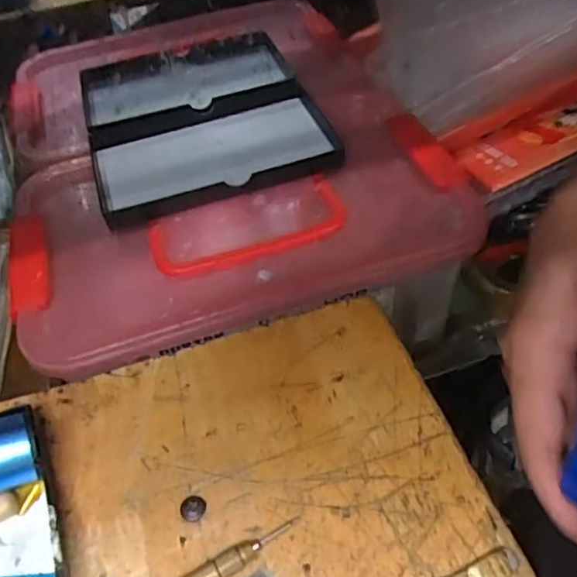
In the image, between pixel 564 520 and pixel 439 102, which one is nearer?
pixel 564 520

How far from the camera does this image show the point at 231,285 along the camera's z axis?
0.378m

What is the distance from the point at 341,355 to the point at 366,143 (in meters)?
0.218

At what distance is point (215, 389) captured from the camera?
0.281 metres

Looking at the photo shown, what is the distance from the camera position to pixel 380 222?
0.402m

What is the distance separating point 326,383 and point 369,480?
51 mm

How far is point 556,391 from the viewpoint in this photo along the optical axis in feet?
0.788

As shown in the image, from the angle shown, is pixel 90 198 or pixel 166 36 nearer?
pixel 90 198

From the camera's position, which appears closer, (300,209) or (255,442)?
(255,442)

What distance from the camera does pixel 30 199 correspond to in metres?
0.420

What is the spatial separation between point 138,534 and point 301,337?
0.118m

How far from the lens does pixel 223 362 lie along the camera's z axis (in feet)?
0.949

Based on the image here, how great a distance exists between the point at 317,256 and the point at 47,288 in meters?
0.176

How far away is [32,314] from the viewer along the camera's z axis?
361 mm

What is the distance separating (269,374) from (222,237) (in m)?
0.138

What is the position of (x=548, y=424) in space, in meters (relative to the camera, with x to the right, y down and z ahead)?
(0.107, 0.056, 0.239)

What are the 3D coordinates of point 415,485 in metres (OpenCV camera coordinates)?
(0.053, 0.083, 0.244)

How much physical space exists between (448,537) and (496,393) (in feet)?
1.835

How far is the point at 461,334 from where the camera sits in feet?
1.703

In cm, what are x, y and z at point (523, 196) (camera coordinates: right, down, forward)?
(18.4, -7.2, 45.3)

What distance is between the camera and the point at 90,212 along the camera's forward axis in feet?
1.382

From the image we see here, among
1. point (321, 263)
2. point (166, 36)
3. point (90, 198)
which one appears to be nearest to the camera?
point (321, 263)

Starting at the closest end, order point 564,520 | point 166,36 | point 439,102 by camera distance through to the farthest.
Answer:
point 564,520 < point 439,102 < point 166,36
